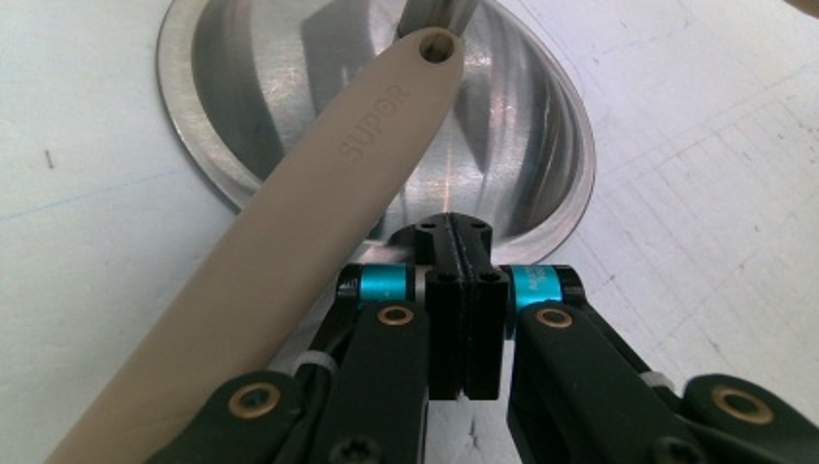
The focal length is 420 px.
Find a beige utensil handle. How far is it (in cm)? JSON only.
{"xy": [311, 215], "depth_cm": 7.6}
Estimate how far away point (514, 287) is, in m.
0.079
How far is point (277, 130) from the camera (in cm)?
11.4
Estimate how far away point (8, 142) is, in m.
0.095
